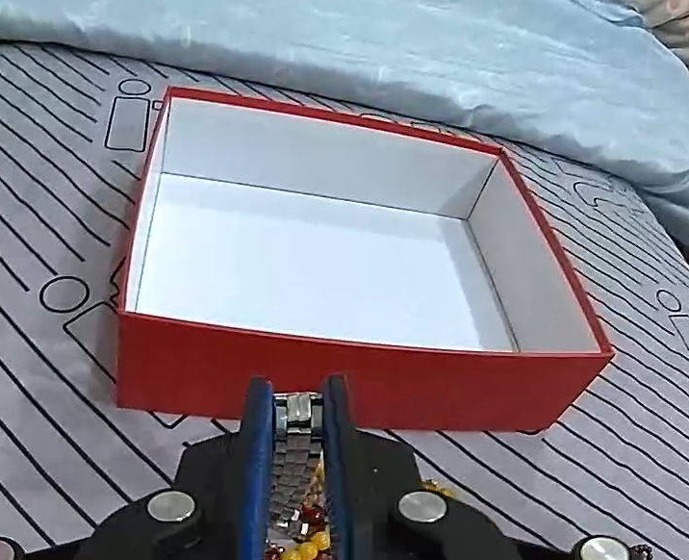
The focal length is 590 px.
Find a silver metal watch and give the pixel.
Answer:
[296,461]

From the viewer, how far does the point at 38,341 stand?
25.3 centimetres

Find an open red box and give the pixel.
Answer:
(354, 384)

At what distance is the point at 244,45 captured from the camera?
18.54 inches

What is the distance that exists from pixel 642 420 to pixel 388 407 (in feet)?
0.610

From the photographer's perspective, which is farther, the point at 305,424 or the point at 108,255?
the point at 108,255

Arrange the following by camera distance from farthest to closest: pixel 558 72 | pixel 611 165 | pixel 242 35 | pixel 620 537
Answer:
1. pixel 558 72
2. pixel 611 165
3. pixel 242 35
4. pixel 620 537

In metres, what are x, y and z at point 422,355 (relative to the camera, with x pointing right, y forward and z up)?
(0.032, 0.238, -0.031)

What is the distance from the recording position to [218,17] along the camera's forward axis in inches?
19.63

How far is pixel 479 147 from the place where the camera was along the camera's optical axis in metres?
0.389

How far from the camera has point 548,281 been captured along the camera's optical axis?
0.329 meters

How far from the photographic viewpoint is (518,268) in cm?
36.4

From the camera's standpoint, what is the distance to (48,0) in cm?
43.7

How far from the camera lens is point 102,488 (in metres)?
0.218

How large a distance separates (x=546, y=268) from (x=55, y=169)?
307 millimetres

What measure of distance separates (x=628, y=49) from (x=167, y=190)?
1.037 meters

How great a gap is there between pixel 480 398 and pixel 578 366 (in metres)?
0.050

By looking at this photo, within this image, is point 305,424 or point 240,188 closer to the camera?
point 305,424

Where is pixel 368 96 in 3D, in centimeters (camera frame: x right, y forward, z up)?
(2.2, 50.8, 16.2)
